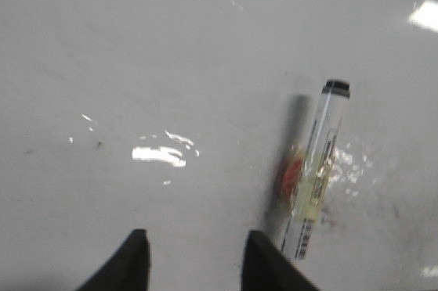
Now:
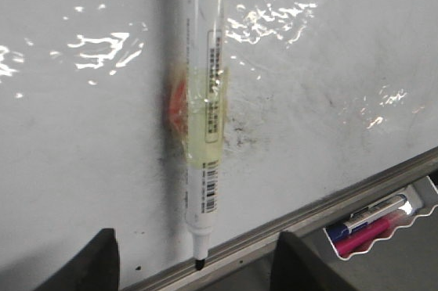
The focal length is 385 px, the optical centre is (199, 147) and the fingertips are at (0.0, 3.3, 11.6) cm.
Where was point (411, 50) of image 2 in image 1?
out of view
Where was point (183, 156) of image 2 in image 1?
[287, 213]
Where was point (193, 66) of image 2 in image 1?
[312, 150]
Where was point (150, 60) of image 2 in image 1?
[278, 142]
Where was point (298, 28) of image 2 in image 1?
[379, 150]
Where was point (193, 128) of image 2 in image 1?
[302, 191]
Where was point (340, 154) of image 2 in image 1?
[399, 260]
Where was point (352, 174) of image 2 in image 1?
[407, 283]
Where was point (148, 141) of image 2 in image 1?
[261, 195]
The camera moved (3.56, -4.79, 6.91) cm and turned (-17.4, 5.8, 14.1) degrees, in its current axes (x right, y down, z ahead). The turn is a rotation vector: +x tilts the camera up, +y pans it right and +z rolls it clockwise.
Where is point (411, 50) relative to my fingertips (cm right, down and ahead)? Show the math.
Match in image 1: out of view, so can't triangulate
Depth by eye ≈ 26.2 cm
Right of the camera ≈ 14.2 cm
Down from the camera ≈ -6.5 cm
Offset = (right, down, depth) - fingertips = (14.2, -6.5, 26.2) - (0.0, 3.3, 11.6) = (14.2, -9.8, 14.6) cm
Is that point where the fingertips would close? no
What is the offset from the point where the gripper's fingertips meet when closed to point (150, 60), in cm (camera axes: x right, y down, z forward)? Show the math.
Match in image 1: (278, 142)
Lens distortion: small
Without the rotation = (278, 142) rotated by (17.4, -5.8, -14.1) degrees = (223, 7)
Parallax in x = 223 - 150 = 73 px
Pixels from centre = 223 - 199 = 24 px
Depth = (focal length * move right - pixels from centre * move ahead) / parallax = (385 * 3.56 - 24 * 6.91) / 73 = (1370.6 - 165.84) / 73 = 1204.76 / 73 = 16.5 cm
Right of the camera = (x - centre x) * depth / focal length = (150 - 199) * 16.5 / 385 = -2.1 cm
Down from the camera = (y - centre y) * depth / focal length = (60 - 147) * 16.5 / 385 = -3.7 cm
Offset = (right, down, depth) - fingertips = (-2.1, -3.7, 16.5) - (0.0, 3.3, 11.6) = (-2.1, -7.0, 4.9) cm
Is that point where the fingertips would close? no
